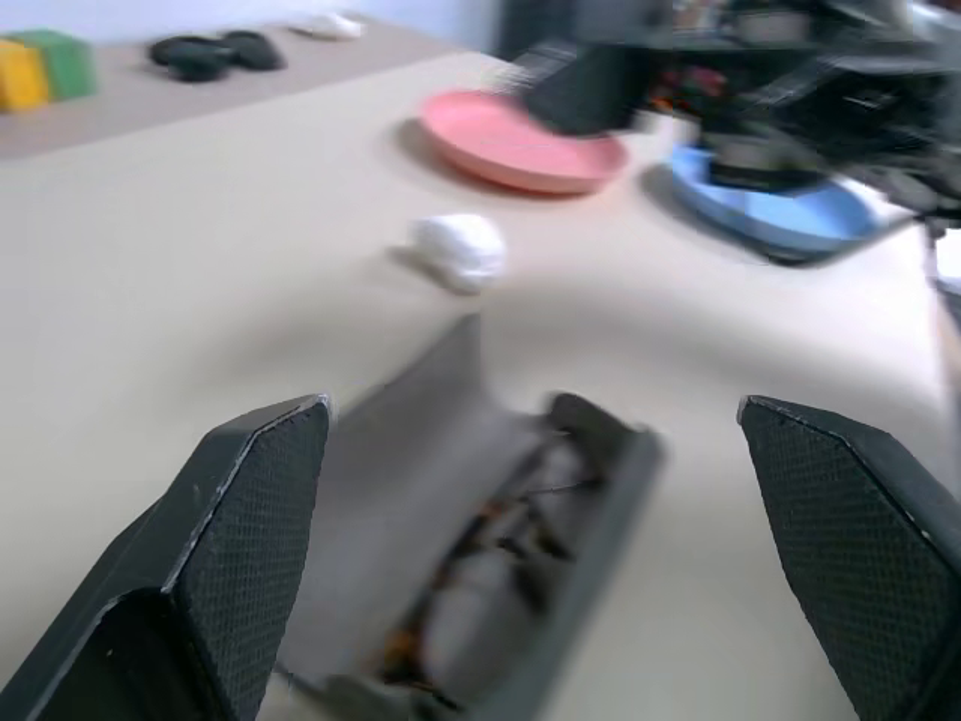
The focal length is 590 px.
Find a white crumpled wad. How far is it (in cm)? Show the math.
Pixel: (461, 247)
Edges: (418, 222), (498, 274)
Size in the image = √((498 − 418)² + (274 − 222)²) = 95 px
True size ≈ 5.7 cm
Depth = focal length × true size ÷ size in the image = 590 × 5.7 ÷ 95 = 35.4 cm
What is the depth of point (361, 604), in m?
0.198
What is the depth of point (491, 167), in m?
0.452
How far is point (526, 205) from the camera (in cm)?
45.9
